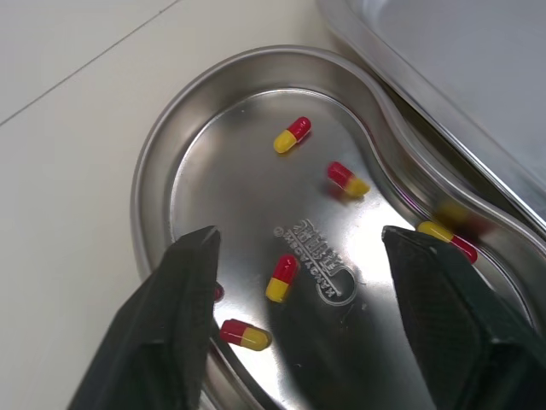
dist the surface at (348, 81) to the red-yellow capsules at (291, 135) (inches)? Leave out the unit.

1.4

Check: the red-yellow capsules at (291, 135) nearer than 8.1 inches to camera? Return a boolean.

true

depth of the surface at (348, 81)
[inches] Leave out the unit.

5.5

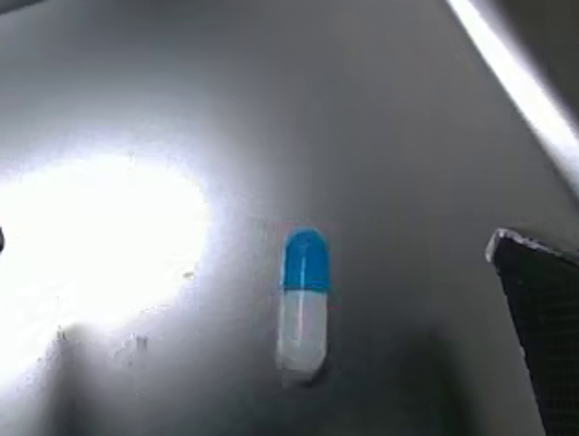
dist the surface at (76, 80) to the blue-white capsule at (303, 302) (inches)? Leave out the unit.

2.6

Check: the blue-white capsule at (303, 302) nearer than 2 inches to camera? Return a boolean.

false

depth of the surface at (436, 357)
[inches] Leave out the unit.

5.0

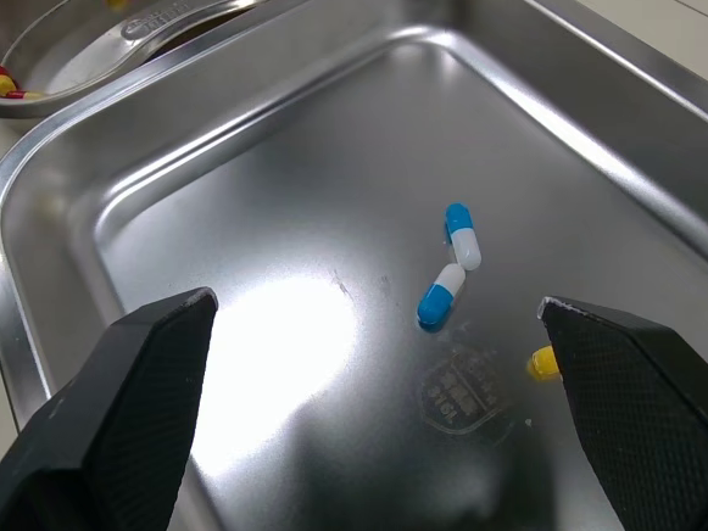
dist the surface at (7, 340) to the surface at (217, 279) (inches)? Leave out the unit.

2.4

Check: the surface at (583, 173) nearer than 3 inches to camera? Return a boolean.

false

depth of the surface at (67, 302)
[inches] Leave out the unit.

5.9

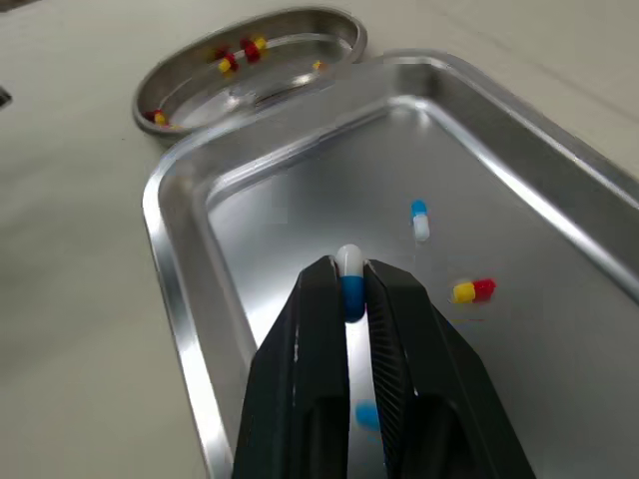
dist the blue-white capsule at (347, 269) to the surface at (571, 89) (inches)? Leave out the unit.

10.1

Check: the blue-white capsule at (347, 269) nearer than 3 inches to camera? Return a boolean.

false

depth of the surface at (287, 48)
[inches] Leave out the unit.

13.4

